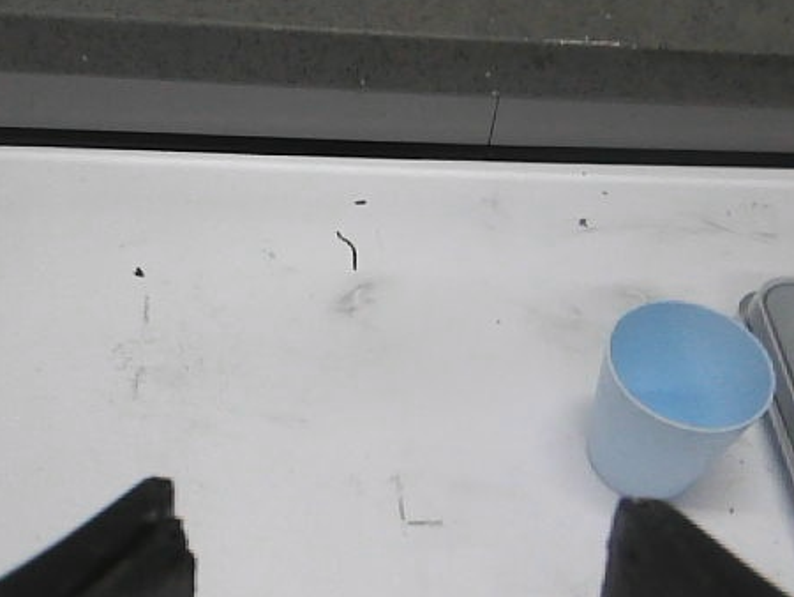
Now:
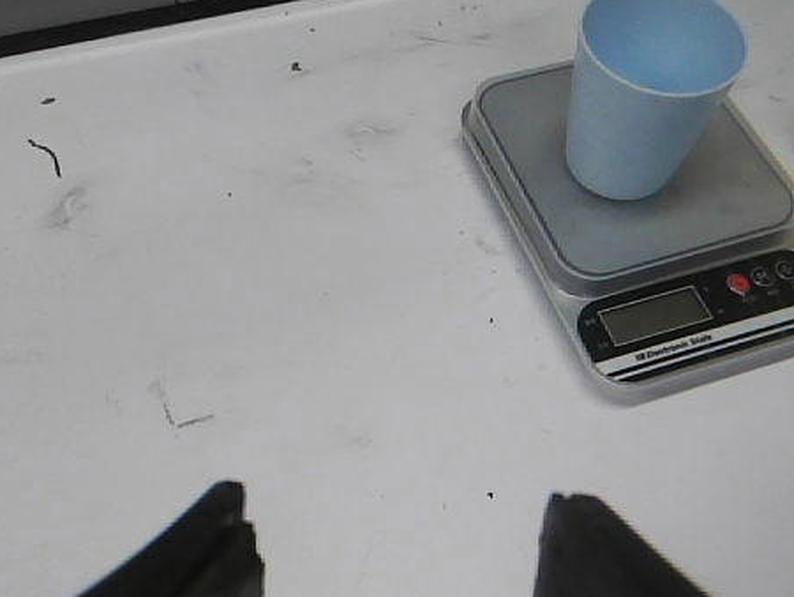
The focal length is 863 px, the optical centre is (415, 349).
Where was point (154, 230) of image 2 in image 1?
[425, 336]
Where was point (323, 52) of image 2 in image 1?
[611, 215]
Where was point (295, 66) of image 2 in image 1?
[582, 222]
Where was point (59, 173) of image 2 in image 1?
[355, 266]
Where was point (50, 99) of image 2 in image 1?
[362, 201]
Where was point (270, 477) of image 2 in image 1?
out of view
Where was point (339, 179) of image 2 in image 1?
[603, 333]
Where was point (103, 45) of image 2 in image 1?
[417, 165]
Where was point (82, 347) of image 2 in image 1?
[339, 424]
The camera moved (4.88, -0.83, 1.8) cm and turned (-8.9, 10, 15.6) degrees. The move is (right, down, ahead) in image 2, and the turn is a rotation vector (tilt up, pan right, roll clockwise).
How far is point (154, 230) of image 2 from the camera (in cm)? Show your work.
Same point in image 1: (425, 336)
Lens distortion: small
Corrected for the turn = (425, 336) rotated by (8.9, -10, -15.6) degrees = (251, 219)
Parallax in x = 251 - 154 = 97 px
Pixels from centre = 251 - 415 = -164 px
Depth = (focal length × move right - pixels from centre × move ahead) / parallax = (863 × 4.88 - (-164) × 1.8) / 97 = (4211.44 - (-295.2)) / 97 = 4506.64 / 97 = 46.5 cm
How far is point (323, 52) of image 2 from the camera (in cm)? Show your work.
Same point in image 1: (611, 215)
Lens distortion: small
Corrected for the turn = (611, 215) rotated by (8.9, -10, -15.6) degrees = (401, 50)
Parallax in x = 401 - 323 = 78 px
Pixels from centre = 401 - 415 = -14 px
Depth = (focal length × move right - pixels from centre × move ahead) / parallax = (863 × 4.88 - (-14) × 1.8) / 78 = (4211.44 - (-25.2)) / 78 = 4236.64 / 78 = 54.3 cm
